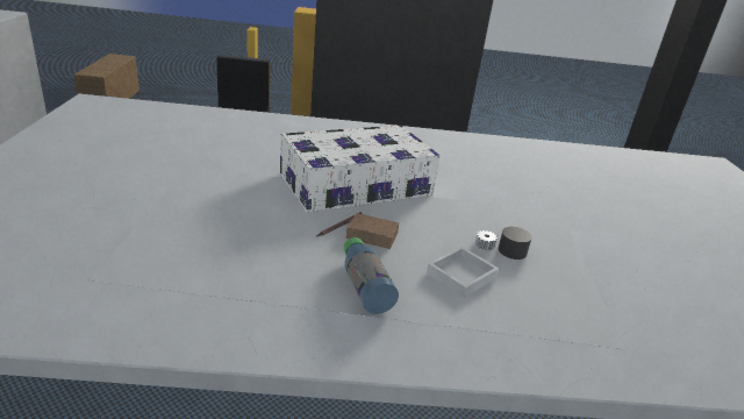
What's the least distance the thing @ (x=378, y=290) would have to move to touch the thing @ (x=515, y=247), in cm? 21.6 centimeters
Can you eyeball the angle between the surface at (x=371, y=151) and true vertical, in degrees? 90 deg
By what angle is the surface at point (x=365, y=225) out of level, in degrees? 2 deg
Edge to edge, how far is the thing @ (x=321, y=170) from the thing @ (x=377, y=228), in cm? 5.6 centimeters
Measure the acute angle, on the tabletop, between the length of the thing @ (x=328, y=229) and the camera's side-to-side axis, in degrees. 51 deg
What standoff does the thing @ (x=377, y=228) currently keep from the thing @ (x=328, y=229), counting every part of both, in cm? 0.8 centimeters
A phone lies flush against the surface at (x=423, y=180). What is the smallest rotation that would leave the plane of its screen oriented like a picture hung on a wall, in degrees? 0 deg
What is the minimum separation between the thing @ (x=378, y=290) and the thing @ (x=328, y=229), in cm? 7.1 centimeters
